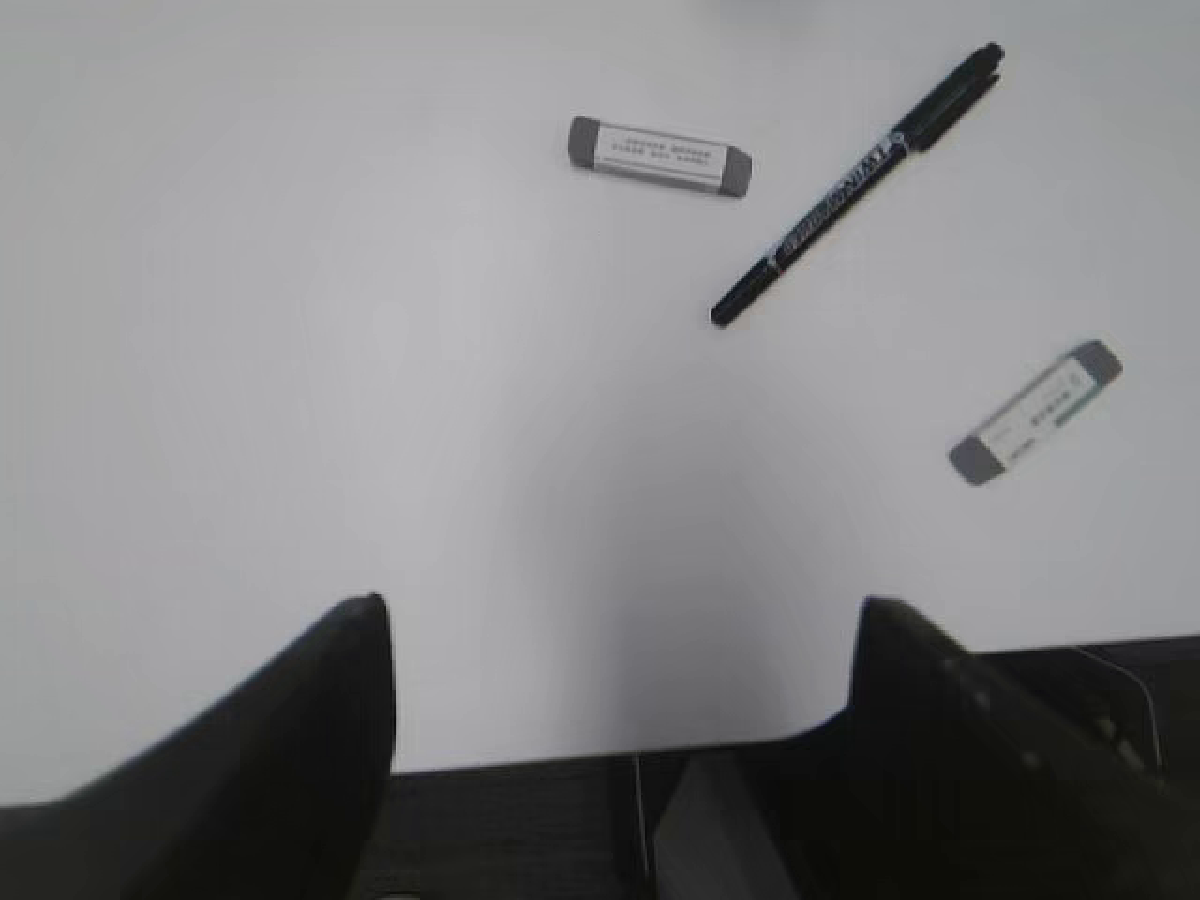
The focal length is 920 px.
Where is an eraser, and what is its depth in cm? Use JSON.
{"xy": [694, 164], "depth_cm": 32.3}
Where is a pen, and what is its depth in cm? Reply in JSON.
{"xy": [972, 79], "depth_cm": 32.5}
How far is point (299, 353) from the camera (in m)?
0.329
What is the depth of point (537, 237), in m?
0.331
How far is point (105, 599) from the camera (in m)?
0.326
